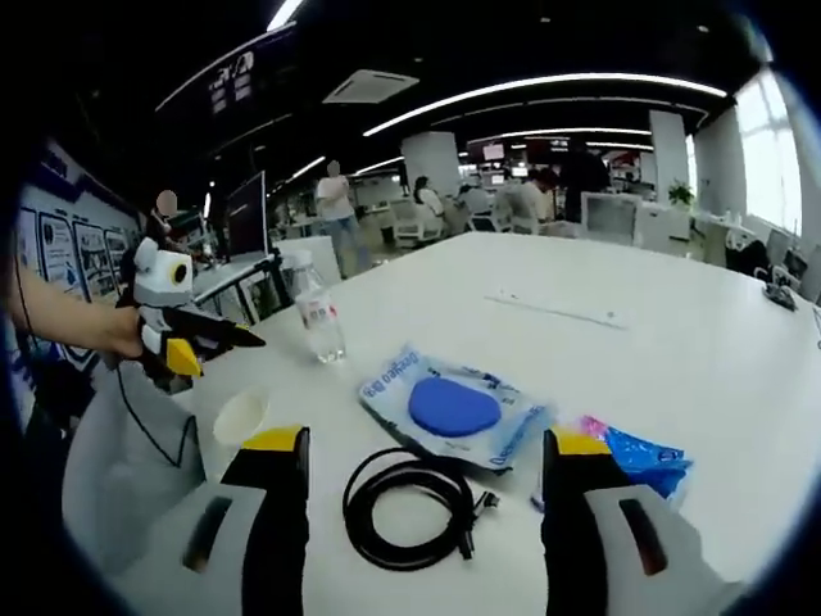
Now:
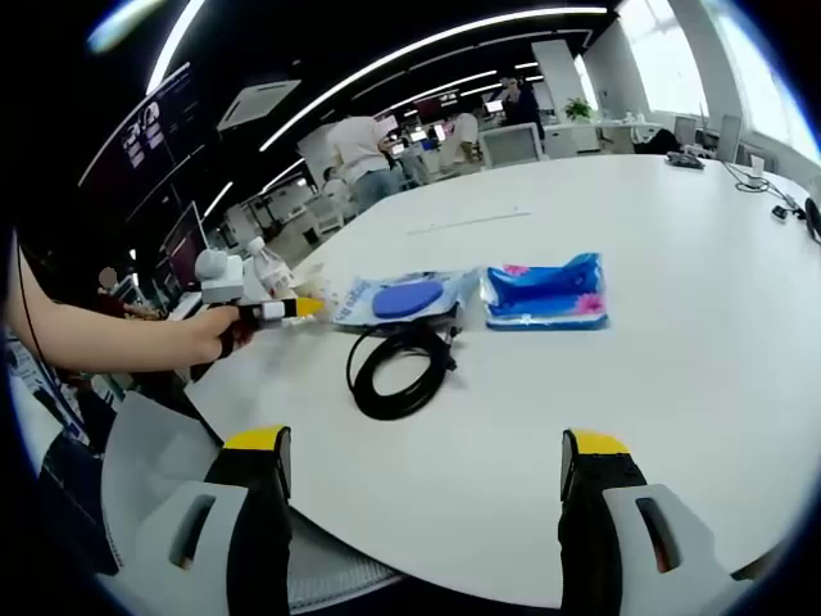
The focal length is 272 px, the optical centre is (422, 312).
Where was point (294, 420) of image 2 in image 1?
hidden
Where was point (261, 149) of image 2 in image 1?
[364, 134]
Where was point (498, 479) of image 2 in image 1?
out of view
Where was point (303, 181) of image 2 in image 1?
[397, 178]
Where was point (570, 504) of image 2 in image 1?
on the gripper
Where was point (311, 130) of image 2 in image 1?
[418, 132]
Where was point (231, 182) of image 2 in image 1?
[323, 157]
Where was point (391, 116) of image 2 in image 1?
[500, 144]
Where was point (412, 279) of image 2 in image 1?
[469, 377]
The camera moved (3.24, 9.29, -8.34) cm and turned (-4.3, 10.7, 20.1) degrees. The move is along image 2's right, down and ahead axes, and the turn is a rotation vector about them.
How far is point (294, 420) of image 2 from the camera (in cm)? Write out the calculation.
In image 1: hidden, so can't triangulate
Estimated depth ≈ 27.5 cm
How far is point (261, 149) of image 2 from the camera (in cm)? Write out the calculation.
In image 1: (364, 134)
Lens distortion: too large to triangulate
Estimated depth ≈ 400.6 cm
